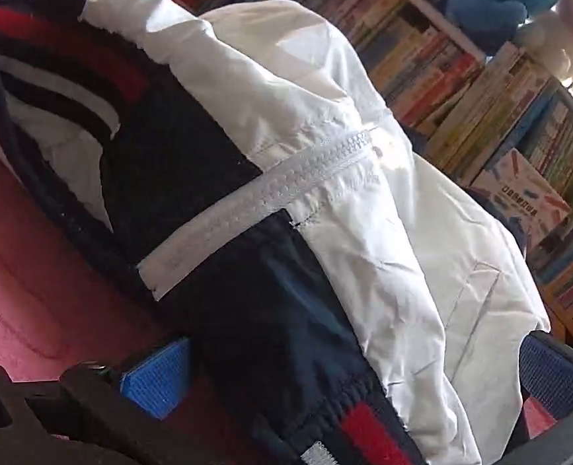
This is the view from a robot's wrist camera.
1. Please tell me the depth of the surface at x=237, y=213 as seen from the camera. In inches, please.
roughly 5.9 inches
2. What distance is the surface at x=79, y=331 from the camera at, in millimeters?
roughly 163 millimeters
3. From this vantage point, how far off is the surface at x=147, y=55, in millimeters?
roughly 161 millimeters
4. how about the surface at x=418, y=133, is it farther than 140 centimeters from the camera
no
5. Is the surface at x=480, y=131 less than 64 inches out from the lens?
yes
